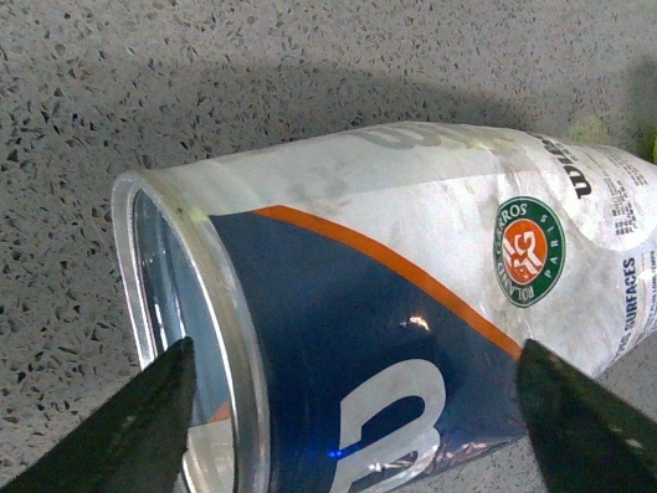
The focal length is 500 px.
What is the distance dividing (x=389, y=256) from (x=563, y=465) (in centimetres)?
4.8

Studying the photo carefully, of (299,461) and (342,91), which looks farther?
(342,91)

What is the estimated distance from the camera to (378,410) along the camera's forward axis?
0.303 feet

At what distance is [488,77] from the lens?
21.6cm

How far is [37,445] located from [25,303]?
0.035 metres

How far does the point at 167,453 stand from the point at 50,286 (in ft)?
0.188

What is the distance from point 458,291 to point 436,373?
1.9 cm

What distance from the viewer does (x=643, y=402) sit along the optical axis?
0.322 meters

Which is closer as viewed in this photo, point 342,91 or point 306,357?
point 306,357

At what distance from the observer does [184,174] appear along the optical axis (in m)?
0.090

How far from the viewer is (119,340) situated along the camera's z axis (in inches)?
4.99

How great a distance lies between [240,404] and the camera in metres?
0.075

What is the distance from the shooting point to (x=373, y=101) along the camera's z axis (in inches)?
6.98

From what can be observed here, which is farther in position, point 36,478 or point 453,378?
point 453,378

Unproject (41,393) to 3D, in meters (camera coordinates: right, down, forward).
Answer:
(-0.070, 0.036, 0.116)

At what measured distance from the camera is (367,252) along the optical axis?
0.315 feet

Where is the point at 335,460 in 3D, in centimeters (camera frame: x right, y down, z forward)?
(0.1, 3.8, 8.7)

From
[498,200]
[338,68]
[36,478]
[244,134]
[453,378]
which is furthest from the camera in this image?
[338,68]

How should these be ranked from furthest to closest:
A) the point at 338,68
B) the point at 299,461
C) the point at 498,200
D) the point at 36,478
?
the point at 338,68 → the point at 498,200 → the point at 299,461 → the point at 36,478

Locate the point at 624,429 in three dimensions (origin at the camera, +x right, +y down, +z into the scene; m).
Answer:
(0.044, 0.027, 0.075)

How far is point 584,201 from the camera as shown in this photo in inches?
5.83

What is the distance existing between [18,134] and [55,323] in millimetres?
46

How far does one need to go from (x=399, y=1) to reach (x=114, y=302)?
144mm
